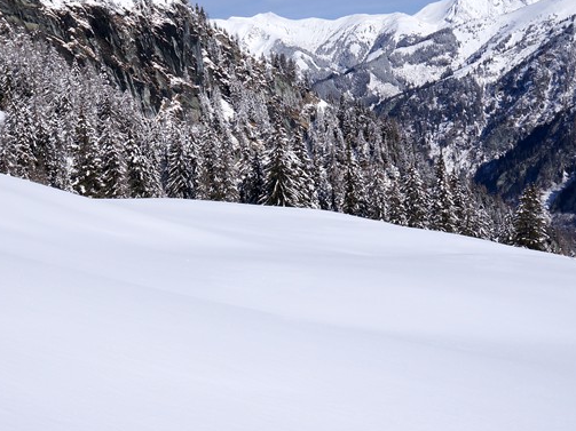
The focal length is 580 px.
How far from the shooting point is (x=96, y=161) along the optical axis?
169 feet

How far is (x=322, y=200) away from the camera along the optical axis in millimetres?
73160

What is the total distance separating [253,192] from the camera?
178 ft

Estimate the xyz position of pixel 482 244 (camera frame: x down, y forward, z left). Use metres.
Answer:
(1.45, 29.92, -9.46)

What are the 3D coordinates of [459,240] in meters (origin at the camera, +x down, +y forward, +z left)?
(1.28, 29.80, -8.33)

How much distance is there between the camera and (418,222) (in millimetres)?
64521

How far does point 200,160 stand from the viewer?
71.2 m

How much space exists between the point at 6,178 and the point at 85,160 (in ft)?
114

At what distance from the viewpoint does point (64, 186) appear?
55.2 m

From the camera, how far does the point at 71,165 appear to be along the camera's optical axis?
197 ft

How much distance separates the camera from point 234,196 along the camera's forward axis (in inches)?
2718

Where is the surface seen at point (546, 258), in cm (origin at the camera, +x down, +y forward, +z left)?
(190, 2627, -1095)

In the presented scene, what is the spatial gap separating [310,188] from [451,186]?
20.1 m

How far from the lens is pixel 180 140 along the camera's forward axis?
6616 centimetres
